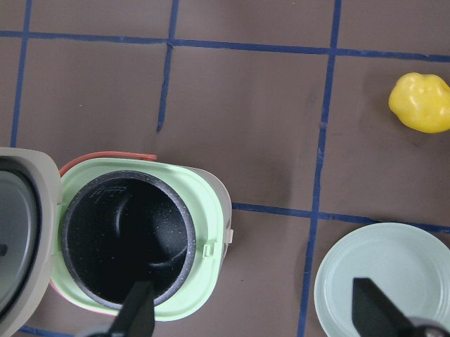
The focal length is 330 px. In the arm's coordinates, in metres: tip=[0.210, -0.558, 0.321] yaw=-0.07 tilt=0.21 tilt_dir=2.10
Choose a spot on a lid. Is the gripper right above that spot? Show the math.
Lid: pixel (30, 182)
Spot straight below the gripper: (263, 221)
Gap right in the image ≈ -0.210 m
Gap up in the image ≈ 0.057 m
Image right, in the arm's axes = (cos(yaw), sin(yaw)) = (cos(-0.07), sin(-0.07)) = (0.998, -0.070)
Image up, in the arm's axes = (-sin(yaw), cos(yaw)) = (0.070, 0.998)
Move = gap right × image right + gap up × image up = -0.210 × (0.998, -0.070) + 0.057 × (0.070, 0.998) = (-0.206, 0.072) m
New position = tip + move = (0.210, -0.558) + (-0.206, 0.072) = (0.004, -0.486) m
Length of the move = √((-0.206)² + 0.072²) = 0.218 m
Lined up (within 0.02 m)? 0.218 ≥ 0.02, so no
